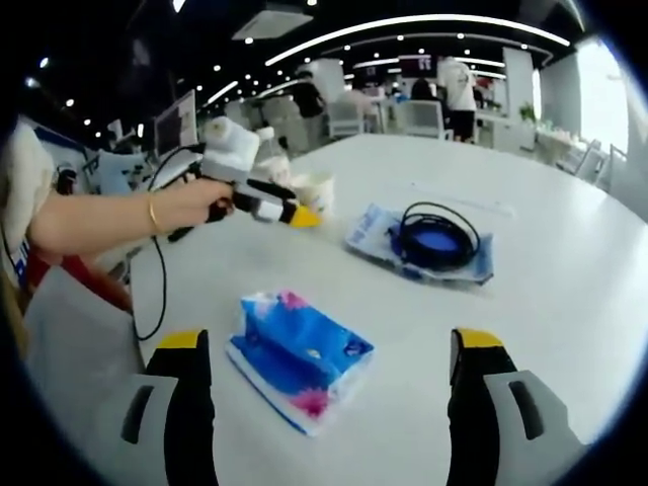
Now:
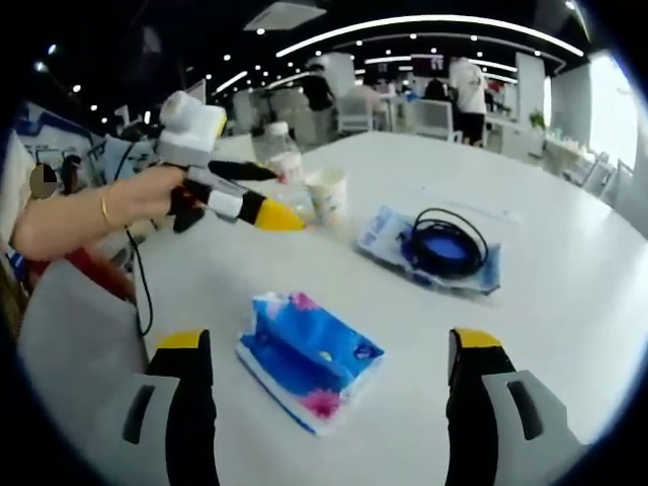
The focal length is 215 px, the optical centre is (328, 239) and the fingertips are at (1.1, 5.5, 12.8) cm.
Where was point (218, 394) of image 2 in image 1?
[216, 394]
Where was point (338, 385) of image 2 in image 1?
[325, 381]
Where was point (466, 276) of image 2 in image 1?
[458, 268]
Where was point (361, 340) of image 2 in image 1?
[351, 337]
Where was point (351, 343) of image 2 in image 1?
[341, 340]
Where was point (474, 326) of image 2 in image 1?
[475, 326]
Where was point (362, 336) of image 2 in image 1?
[352, 333]
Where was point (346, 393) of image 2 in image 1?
[333, 389]
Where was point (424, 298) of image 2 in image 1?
[415, 291]
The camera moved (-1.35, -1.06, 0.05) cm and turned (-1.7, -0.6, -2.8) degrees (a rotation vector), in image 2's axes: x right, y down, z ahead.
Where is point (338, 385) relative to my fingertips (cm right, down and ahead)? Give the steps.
Match in image 1: (325, 381)
Lens distortion: too large to triangulate
Depth: about 13.7 cm
Right of the camera: about 0.8 cm
Down from the camera: about 11.1 cm
From the fingertips = (right, down, depth) - fingertips = (0.8, 11.1, 13.7) - (1.1, 5.5, 12.8) = (-0.3, 5.6, 0.9) cm
Between the fingers? no
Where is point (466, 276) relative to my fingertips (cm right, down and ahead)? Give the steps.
Match in image 1: (458, 268)
Lens distortion: too large to triangulate
Depth: about 22.6 cm
Right of the camera: about 17.2 cm
Down from the camera: about 4.7 cm
From the fingertips = (right, down, depth) - fingertips = (17.2, 4.7, 22.6) - (1.1, 5.5, 12.8) = (16.1, -0.8, 9.8) cm
Between the fingers? no
